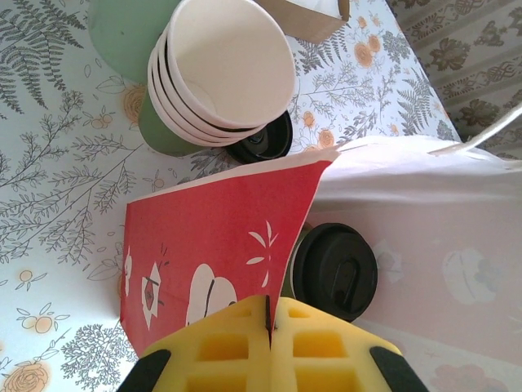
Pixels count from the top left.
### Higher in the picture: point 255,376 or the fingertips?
The fingertips.

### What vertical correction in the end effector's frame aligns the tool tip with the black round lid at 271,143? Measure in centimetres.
Down: 3.4 cm.

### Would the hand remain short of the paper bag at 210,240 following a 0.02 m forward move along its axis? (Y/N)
Y.

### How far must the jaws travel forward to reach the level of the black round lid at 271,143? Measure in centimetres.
29.2 cm.

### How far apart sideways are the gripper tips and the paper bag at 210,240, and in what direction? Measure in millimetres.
Left: 22 mm.

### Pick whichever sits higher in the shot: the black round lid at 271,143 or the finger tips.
The black round lid at 271,143.

